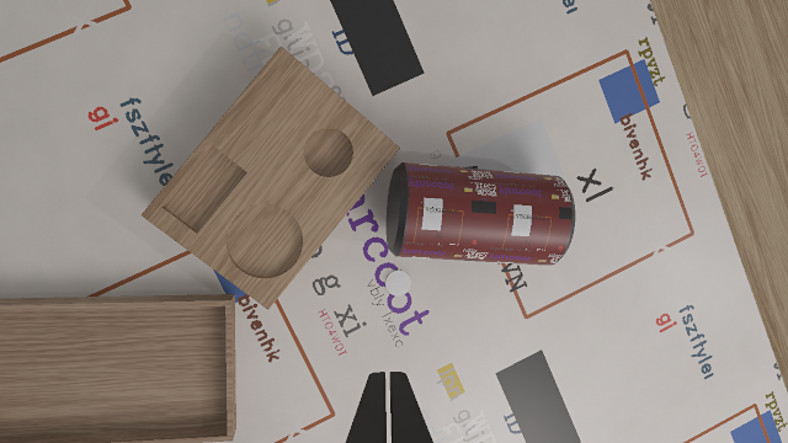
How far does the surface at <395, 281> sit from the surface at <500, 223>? 4.0 in
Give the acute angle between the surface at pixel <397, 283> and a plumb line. 90°
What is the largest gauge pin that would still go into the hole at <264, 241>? 2.0 in
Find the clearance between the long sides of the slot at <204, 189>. 1.1 in
